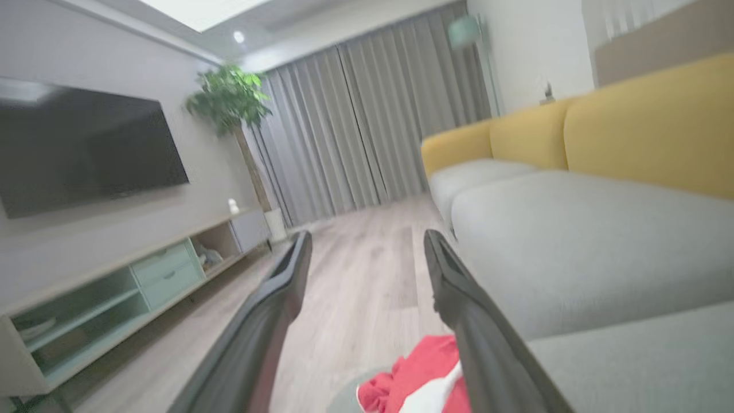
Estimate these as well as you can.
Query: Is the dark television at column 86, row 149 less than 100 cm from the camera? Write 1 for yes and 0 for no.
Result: 0
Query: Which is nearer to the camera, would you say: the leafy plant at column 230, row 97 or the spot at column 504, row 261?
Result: The spot at column 504, row 261
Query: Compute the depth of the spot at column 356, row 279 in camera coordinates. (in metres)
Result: Roughly 1.672 m
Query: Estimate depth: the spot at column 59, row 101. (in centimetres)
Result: Roughly 155.6 cm
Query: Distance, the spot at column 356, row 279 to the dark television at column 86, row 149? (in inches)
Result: Roughly 73.5 in
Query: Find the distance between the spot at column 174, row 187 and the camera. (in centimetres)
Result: Roughly 226.1 cm
